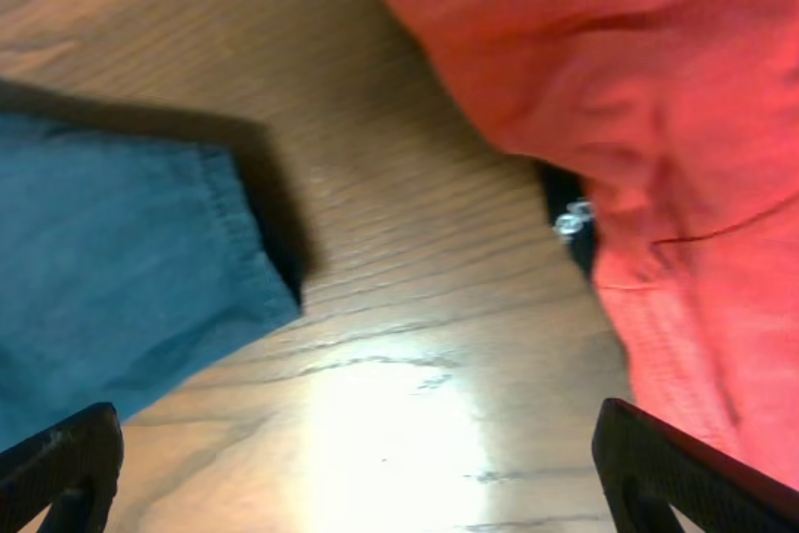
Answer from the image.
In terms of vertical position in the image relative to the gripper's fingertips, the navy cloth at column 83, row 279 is further up.
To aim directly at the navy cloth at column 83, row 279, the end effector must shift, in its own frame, down.
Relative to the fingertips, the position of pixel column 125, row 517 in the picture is lower.
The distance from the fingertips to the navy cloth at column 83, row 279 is 176 millimeters.
